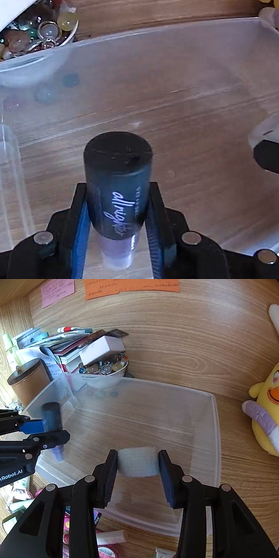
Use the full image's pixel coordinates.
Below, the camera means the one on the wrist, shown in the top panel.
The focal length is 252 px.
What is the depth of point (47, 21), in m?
0.200
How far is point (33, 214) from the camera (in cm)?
16.3
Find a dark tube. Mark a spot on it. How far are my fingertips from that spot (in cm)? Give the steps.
Where the fingertips would meet: at (118, 193), depth ≈ 13.1 cm
Dark tube: at (119, 174), depth ≈ 8.5 cm
Ahead = object depth − fingertip depth = 8.5 − 13.1 = -4.6 cm
Right of the fingertips ≈ 0.0 cm
Down from the fingertips ≈ -1.9 cm
Distance = √(ahead² + right² + down²) = √((-4.6)² + 0.0² + (-1.9)²) = 5.0 cm
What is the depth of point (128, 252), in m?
0.117
